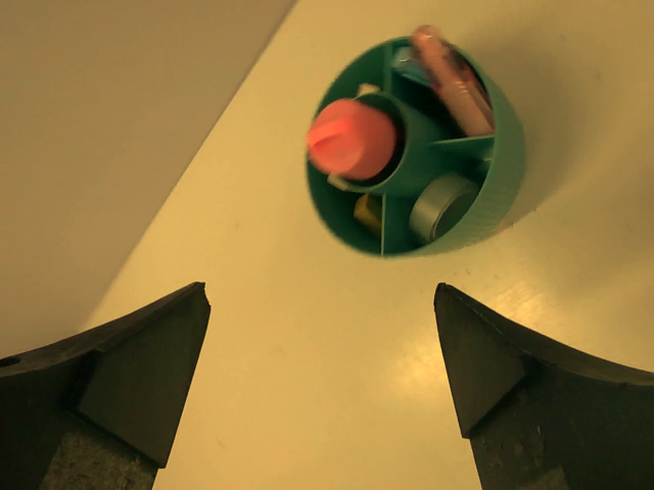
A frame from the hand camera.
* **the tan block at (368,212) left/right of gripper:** right
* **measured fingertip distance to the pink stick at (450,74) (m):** 0.17
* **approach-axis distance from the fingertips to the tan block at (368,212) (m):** 0.14
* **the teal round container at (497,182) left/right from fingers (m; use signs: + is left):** -0.10
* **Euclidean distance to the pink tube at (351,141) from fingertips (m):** 0.10
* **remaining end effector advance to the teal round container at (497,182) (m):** 0.10
